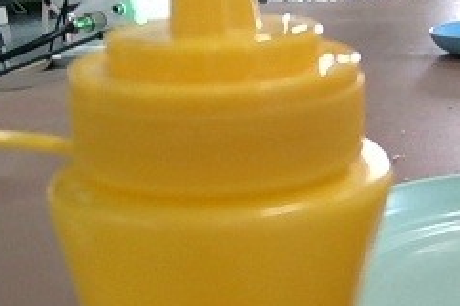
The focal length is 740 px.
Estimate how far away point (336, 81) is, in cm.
8.0
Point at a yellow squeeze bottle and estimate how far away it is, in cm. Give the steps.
Location: (218, 197)
Edges: (51, 186), (362, 265)
Span in the image = √((362 − 51)² + (265 − 186)²) = 321 px
True span ≈ 3.6 cm
Distance = focal length × true span / span in the image = 740 × 3.6 / 321 = 8.3 cm
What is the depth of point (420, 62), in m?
0.884
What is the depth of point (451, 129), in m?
0.604
